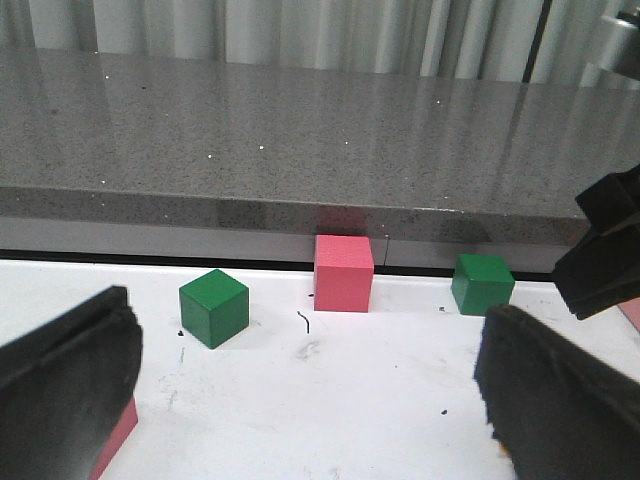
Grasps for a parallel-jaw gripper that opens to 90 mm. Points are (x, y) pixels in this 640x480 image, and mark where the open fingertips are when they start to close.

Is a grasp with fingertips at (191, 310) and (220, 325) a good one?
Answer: No

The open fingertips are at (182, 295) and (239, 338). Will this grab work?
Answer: Yes

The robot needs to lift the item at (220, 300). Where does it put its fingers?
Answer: [[172, 301], [241, 335]]

